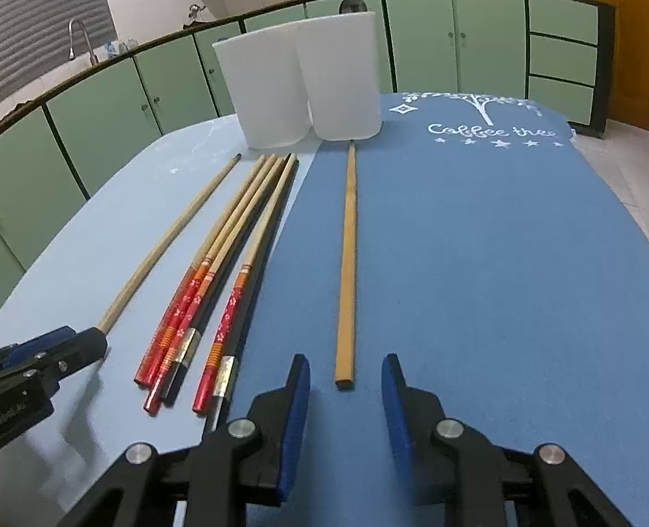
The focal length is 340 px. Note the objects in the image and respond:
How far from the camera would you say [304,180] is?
265mm

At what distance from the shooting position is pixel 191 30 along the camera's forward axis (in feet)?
4.82

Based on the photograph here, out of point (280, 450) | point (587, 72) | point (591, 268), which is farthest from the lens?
point (587, 72)

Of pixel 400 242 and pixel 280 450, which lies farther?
pixel 400 242

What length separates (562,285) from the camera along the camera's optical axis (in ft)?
0.46

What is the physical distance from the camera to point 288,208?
0.778 feet

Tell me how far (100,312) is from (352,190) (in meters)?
0.20

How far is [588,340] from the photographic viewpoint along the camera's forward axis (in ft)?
0.38

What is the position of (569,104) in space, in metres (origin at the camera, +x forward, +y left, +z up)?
(1.287, -1.243, 0.852)

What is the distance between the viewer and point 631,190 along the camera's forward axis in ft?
3.13

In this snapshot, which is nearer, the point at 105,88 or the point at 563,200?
the point at 563,200

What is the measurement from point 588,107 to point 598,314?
1.85 metres

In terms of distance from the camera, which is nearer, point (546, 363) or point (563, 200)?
point (546, 363)

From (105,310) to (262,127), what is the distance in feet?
0.74

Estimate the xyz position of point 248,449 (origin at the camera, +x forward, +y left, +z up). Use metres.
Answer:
(0.072, 0.019, -0.044)

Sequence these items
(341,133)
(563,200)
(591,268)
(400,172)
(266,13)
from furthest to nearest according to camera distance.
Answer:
(266,13)
(341,133)
(400,172)
(563,200)
(591,268)

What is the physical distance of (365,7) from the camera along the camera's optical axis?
26.3 centimetres

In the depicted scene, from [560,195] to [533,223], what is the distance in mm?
49

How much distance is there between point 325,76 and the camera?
0.895 feet

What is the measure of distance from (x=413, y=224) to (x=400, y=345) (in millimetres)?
85

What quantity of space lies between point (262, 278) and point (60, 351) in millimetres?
122

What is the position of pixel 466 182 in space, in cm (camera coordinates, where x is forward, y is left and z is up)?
(22.2, -10.0, 5.9)

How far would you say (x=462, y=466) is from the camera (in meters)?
0.06
